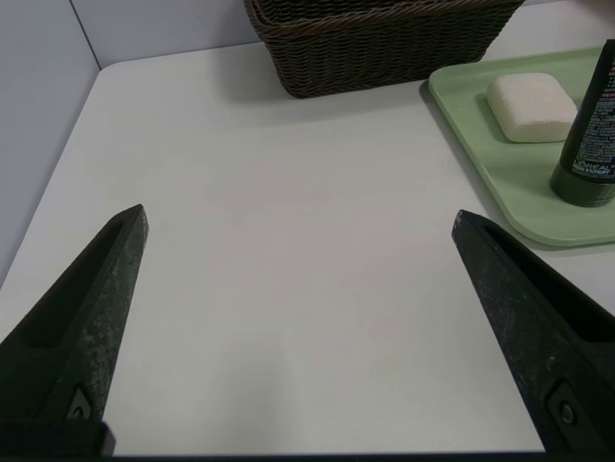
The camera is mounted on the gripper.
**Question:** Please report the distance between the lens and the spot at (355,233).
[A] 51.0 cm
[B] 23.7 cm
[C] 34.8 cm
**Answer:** C

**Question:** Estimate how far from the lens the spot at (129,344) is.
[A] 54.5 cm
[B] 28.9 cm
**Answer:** B

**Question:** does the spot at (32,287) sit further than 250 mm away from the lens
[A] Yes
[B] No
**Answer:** A

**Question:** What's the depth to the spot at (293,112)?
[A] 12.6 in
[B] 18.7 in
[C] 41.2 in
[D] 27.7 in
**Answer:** B

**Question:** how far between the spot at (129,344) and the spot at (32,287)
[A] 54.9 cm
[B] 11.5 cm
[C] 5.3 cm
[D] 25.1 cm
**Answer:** B

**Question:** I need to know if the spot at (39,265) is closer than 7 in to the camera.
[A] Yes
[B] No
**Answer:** B

